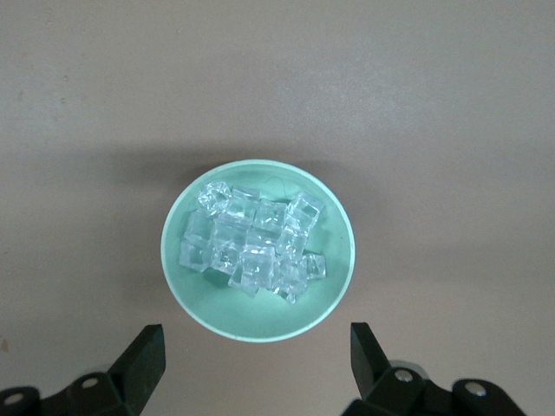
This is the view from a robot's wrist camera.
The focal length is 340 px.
Operator: sideways + vertical offset from gripper axis to the ice cube located at 214,195
Use cm. No need to be exact.
Robot: left 4 and up 6
Operator: fingertips to the bowl located at 263,318, forward component along the gripper's axis only (cm)? No need to be exact. Number only.
Robot: 10
Operator: What is the projected distance from the fingertips to the ice cube located at 214,195 along the approach direction (cm)? No need to be exact. Number only.
Robot: 9
